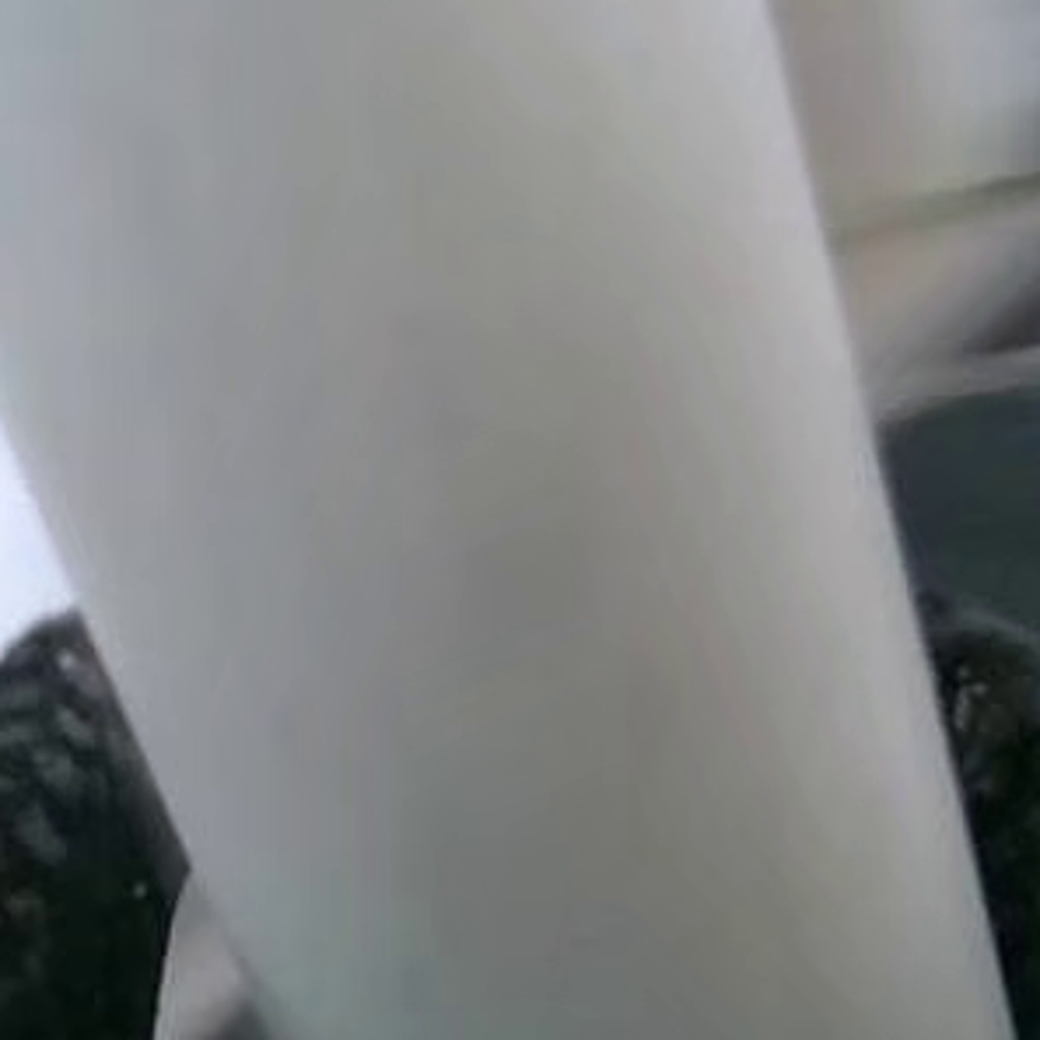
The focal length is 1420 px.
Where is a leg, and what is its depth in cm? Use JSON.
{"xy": [435, 534], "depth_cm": 5.6}
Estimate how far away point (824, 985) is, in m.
0.06
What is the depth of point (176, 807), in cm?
6.7
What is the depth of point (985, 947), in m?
0.07
